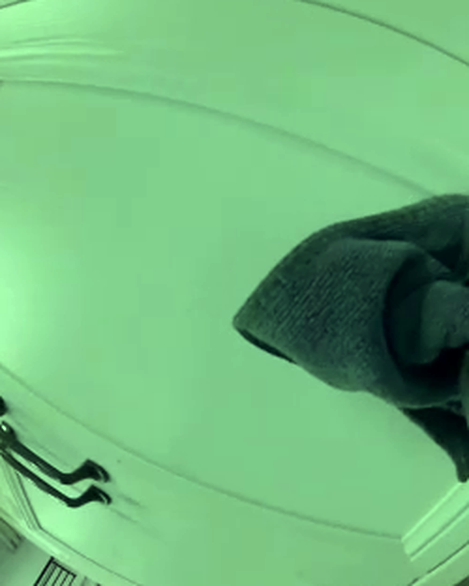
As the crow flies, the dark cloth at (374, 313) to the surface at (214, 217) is 6.8 cm.
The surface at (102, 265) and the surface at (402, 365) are 13.3 cm apart.
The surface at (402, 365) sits 8.2 cm from the camera.
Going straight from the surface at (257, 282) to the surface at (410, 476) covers 12.7 cm.
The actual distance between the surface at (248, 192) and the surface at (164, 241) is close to 4.0 cm.
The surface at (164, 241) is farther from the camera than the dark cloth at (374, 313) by 3.4 cm.
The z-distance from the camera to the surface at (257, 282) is 10.9 cm.
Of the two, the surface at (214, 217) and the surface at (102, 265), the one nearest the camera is the surface at (214, 217).
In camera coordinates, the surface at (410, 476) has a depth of 11.0 cm.
